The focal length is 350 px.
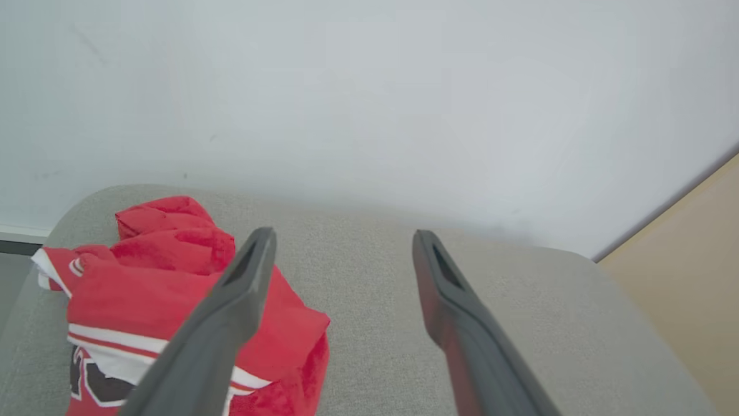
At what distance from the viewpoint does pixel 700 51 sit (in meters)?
0.524

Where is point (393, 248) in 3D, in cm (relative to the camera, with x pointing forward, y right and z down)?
(49.4, 3.2, 5.7)

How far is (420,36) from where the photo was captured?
45.9 centimetres

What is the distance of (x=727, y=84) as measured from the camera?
22.41 inches

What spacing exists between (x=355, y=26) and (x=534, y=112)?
309mm

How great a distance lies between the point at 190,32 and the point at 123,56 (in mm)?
90

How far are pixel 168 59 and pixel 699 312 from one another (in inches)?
40.65

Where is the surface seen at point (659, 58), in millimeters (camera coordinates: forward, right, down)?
(523, 424, -219)

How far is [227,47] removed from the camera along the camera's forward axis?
16.75 inches

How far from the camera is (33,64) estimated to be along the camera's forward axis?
1.280ft

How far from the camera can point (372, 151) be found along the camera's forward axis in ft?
1.869

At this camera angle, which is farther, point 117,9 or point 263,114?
point 263,114

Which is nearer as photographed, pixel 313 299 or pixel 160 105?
pixel 313 299

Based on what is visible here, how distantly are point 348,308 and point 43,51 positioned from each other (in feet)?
1.545

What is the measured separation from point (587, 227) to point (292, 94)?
67.0cm

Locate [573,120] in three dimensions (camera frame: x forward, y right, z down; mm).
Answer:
(578, 325, -140)

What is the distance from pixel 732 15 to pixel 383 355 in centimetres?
66.1

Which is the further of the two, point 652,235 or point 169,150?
point 652,235

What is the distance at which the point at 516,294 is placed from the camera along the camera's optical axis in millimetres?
490

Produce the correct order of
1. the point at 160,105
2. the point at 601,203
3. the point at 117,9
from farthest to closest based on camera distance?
the point at 601,203
the point at 160,105
the point at 117,9

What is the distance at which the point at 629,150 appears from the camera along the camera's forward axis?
24.99 inches

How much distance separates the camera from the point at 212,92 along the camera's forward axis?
18.11 inches

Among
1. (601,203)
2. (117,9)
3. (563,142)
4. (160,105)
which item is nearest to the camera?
(117,9)
